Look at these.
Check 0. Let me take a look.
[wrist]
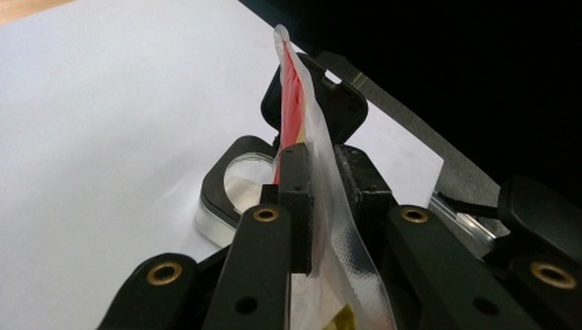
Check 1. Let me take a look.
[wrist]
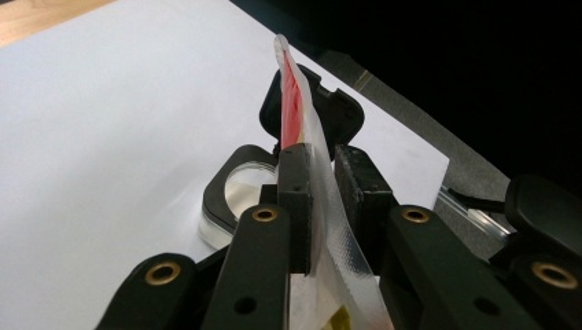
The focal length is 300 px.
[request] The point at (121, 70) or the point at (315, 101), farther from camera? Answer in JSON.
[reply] {"result": "point at (121, 70)"}
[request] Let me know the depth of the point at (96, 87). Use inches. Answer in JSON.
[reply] {"result_in": 12.8}
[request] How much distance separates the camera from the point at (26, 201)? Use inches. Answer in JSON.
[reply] {"result_in": 10.0}
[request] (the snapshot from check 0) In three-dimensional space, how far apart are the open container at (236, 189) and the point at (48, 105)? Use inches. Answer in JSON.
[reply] {"result_in": 7.7}
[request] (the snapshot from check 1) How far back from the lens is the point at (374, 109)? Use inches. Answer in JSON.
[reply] {"result_in": 17.6}
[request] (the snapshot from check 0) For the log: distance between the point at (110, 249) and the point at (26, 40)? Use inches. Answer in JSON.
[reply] {"result_in": 9.5}
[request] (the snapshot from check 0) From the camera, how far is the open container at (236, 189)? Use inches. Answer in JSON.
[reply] {"result_in": 12.4}
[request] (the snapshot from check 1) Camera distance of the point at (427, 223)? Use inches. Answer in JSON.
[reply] {"result_in": 2.8}
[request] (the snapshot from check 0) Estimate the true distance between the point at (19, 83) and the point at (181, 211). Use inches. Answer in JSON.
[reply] {"result_in": 7.8}
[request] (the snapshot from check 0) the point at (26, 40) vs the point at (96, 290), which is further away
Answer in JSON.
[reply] {"result": "point at (26, 40)"}
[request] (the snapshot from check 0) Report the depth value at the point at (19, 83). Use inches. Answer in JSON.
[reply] {"result_in": 11.2}
